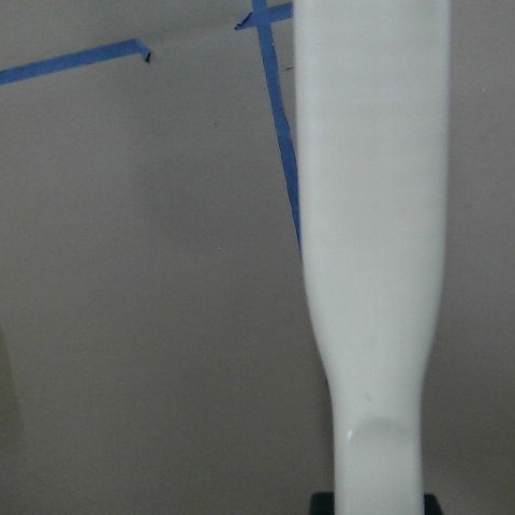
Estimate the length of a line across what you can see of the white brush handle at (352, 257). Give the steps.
Actual size ≈ 3.6 cm
Edges: (303, 257), (442, 257)
Size in pixels = 442 - 303 = 139 px
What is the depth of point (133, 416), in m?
0.366
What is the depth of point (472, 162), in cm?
33.9
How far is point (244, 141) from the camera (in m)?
0.345
